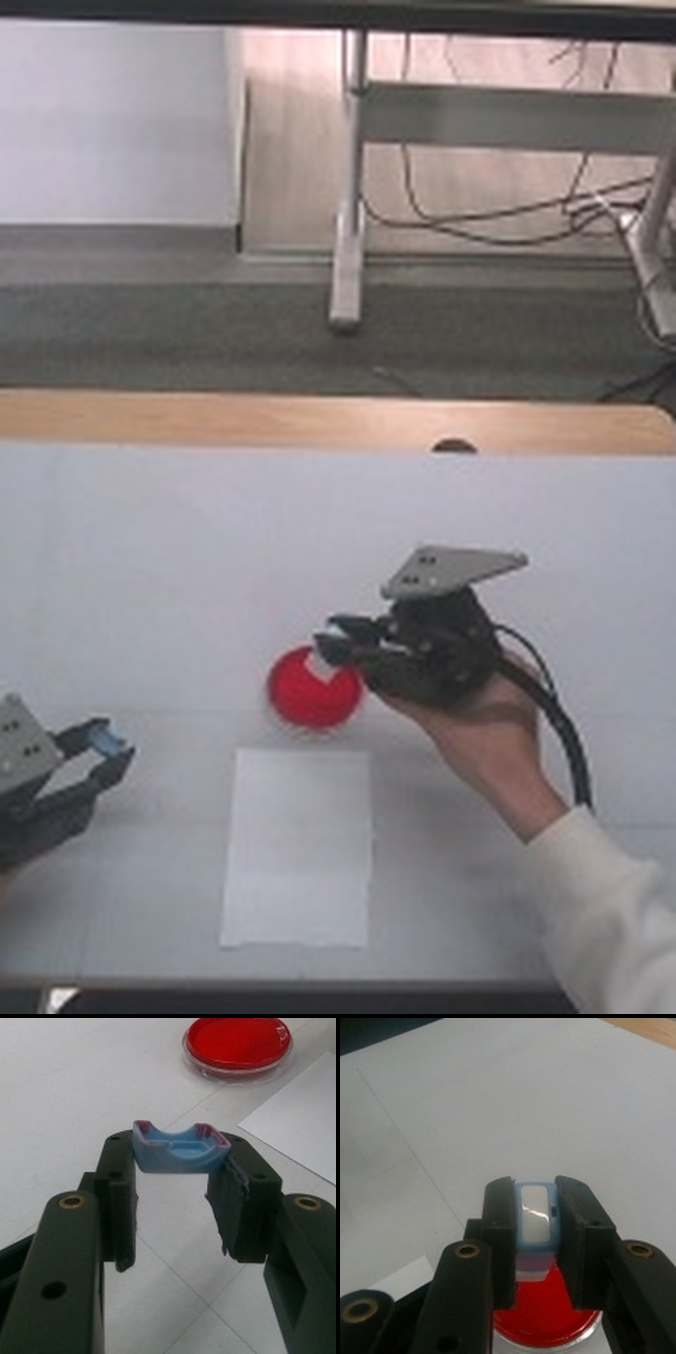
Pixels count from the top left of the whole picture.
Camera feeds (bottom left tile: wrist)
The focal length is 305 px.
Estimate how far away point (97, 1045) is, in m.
0.259
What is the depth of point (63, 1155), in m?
0.191
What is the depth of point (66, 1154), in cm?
19.1
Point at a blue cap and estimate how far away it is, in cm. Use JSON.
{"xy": [178, 1148], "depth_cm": 7.7}
